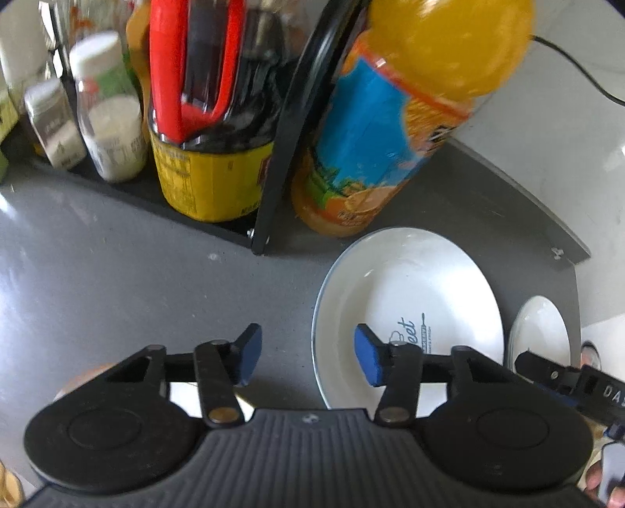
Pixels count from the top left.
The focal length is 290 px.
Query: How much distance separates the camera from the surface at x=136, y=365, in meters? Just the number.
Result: 0.080
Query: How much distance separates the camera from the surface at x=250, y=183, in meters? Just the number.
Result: 0.190
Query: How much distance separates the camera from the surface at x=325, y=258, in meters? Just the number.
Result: 0.264
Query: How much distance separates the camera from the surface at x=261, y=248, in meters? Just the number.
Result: 0.231
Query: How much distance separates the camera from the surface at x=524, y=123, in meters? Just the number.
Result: 0.257
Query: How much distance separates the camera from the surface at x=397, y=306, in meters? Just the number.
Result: 0.262
